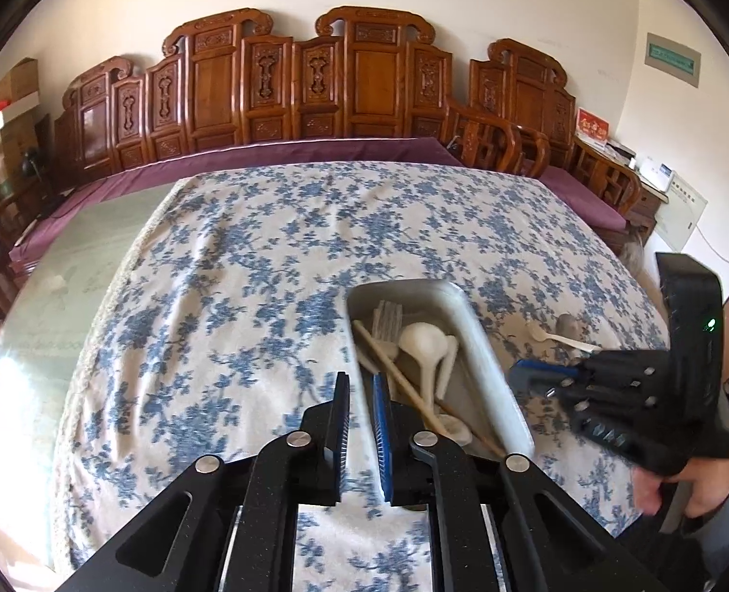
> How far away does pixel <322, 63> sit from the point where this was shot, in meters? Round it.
Roughly 0.96 meters from the viewpoint.
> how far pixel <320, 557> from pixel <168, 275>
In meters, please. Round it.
Close to 0.39 meters.
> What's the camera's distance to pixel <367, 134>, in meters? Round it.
Roughly 1.17 meters from the viewpoint.
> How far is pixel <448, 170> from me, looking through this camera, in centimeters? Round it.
It's 67 centimeters away.
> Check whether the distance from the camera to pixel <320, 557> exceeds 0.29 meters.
no
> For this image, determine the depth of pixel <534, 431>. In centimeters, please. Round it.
I'd say 24 centimeters.
